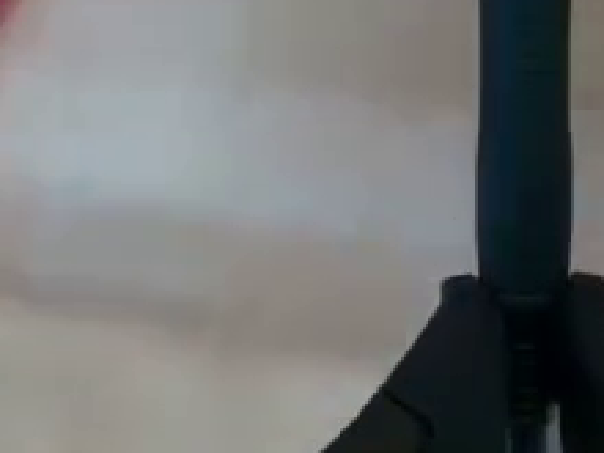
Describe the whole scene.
A dark, slender pen-like object stands upright on the right side of the view, between black gripper fingers. The background is a very blurry mix of pale grey, white and beige. A small patch of red shows in the top left corner.
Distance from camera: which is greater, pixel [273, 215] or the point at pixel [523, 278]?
Pixel [273, 215].
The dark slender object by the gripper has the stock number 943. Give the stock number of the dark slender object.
943
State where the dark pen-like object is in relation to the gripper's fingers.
between the fingers
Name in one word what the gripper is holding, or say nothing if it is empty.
pen
